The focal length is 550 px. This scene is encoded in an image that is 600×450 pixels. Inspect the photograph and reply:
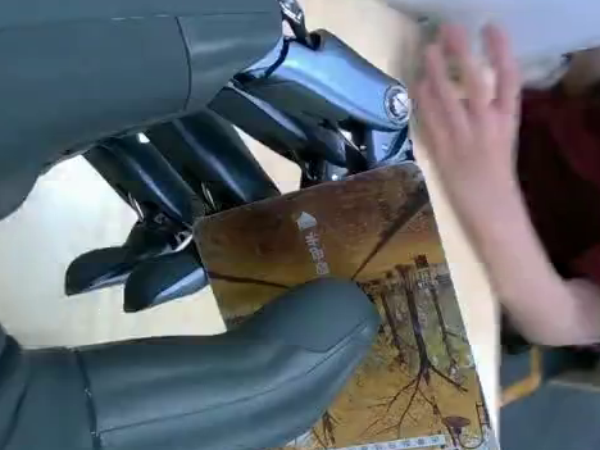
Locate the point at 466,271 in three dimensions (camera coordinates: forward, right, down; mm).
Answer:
(472, 147, 41)

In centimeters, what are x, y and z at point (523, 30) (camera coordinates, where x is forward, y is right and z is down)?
(45.0, 19.2, -16.7)

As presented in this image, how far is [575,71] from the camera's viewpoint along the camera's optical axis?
0.697m

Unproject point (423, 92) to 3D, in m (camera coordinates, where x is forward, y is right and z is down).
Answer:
(0.419, 0.097, -0.103)

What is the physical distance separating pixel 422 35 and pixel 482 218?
159 millimetres

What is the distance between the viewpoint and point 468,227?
45.7 centimetres

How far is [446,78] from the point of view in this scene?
41.0 centimetres

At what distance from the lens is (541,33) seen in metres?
0.455

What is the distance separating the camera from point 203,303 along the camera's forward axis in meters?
0.292

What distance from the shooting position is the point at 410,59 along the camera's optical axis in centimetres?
42.9

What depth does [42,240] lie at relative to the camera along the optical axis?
238 mm

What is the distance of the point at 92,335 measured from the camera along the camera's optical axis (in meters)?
0.253

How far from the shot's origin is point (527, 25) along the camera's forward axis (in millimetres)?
443
